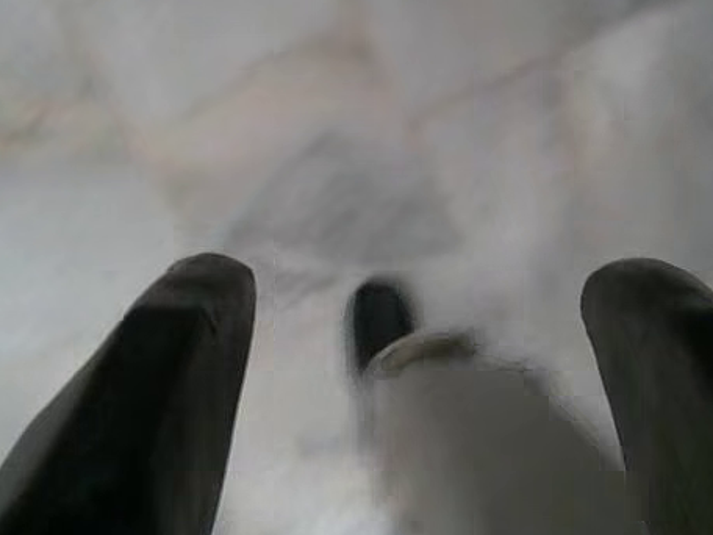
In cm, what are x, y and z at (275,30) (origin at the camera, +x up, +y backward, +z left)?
(23.8, -63.3, 8.1)

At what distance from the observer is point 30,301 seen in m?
0.65

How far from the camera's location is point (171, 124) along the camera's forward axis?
0.64 meters

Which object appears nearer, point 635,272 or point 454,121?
point 635,272

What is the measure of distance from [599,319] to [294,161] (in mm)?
566

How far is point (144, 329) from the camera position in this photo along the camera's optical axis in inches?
2.84

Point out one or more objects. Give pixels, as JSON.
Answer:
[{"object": "pale marble floor", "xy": [188, 57]}]

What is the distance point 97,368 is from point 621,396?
2.67 inches

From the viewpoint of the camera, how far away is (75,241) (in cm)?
64.8

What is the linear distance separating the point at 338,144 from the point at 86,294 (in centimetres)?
29.6

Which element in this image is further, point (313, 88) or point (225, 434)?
point (313, 88)

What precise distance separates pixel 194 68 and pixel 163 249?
0.607ft

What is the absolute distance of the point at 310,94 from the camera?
637mm

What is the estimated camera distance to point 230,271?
0.09 metres

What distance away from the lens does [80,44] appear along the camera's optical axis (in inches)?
25.02

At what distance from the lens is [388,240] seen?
2.127 feet

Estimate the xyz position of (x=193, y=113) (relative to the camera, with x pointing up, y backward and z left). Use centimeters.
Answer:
(15.5, -63.9, 16.4)
